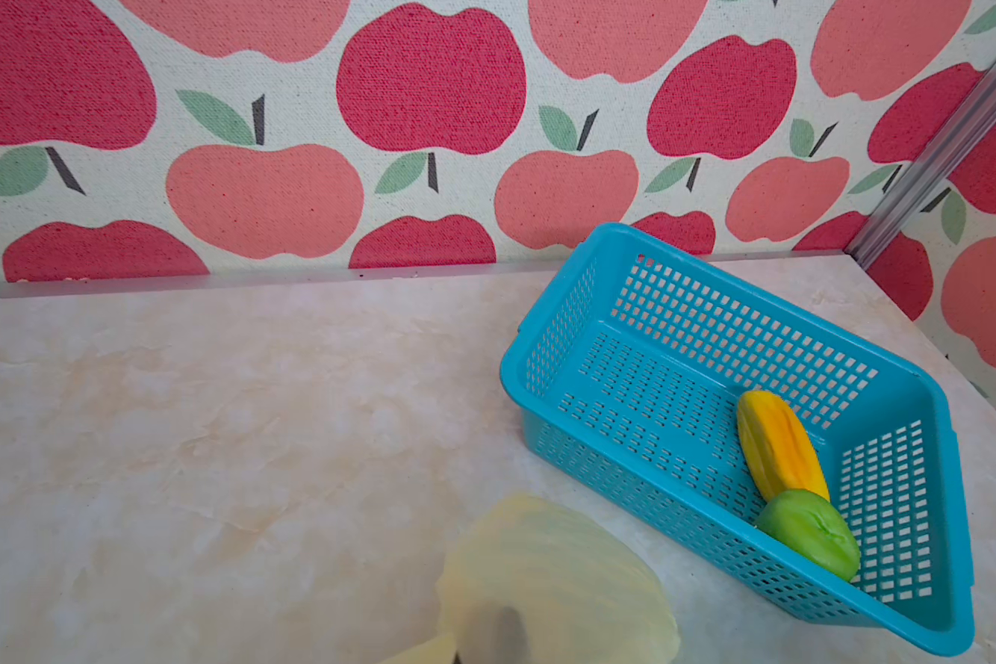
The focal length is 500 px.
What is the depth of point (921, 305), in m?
0.748
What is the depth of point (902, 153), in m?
0.701
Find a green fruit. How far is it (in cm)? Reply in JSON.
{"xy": [799, 518], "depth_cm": 39.9}
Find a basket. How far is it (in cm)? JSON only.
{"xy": [649, 338], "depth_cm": 57.8}
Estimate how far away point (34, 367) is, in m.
0.444
